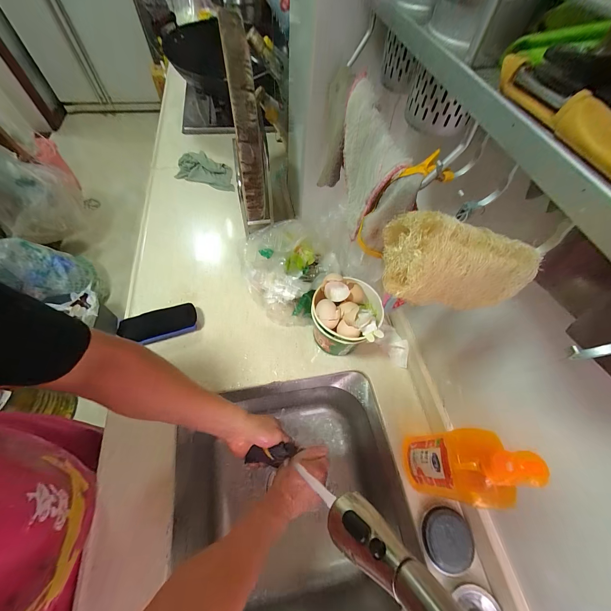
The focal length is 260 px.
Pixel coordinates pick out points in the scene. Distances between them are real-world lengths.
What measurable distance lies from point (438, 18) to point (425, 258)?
0.26 metres

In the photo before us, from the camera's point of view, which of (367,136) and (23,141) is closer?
(367,136)

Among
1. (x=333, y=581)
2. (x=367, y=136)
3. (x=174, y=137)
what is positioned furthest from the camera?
(x=174, y=137)

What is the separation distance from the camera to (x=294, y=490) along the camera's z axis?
0.42 meters

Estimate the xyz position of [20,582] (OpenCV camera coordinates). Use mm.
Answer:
(-235, 228, 212)

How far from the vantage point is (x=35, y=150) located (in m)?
1.55

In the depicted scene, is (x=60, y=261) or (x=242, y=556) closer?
(x=242, y=556)

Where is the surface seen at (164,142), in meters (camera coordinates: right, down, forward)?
(-0.476, -0.551, 0.870)

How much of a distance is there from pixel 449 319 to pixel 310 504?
0.38m

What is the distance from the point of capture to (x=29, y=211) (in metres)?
1.31

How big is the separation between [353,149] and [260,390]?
0.46 meters

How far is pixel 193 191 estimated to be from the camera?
0.83m

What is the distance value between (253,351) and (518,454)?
0.45m

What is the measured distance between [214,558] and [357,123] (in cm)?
54.6

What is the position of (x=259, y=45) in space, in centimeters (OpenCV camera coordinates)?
(-9.7, -54.3, 54.0)

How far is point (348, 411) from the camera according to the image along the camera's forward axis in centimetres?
67.6

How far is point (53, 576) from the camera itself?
0.847 ft

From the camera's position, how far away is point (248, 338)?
58.0 cm

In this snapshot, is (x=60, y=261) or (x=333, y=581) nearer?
(x=333, y=581)

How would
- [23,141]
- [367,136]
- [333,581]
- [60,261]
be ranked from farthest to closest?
[23,141] > [60,261] > [333,581] > [367,136]

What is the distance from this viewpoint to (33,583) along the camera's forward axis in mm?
231

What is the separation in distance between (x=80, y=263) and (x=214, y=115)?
1062 millimetres

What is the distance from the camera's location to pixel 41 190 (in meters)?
1.29
